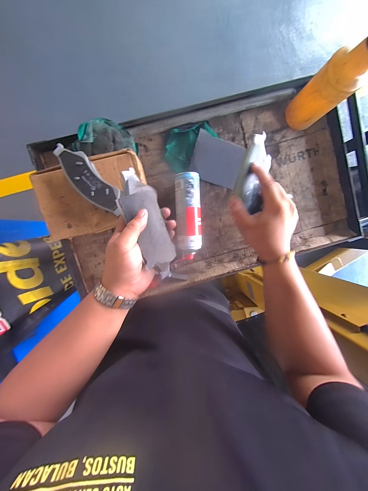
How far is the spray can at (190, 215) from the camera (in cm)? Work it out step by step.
Endpoints: (188, 172), (189, 259)
Physical span ≈ 23.5 cm
Span in pixels = √((189 - 188)² + (259 - 172)²) = 87 px
Focal length ≈ 180 px
Distance from the camera = focal length · physical span / span in pixels = 180 · 23.5 / 87 = 48.6 cm
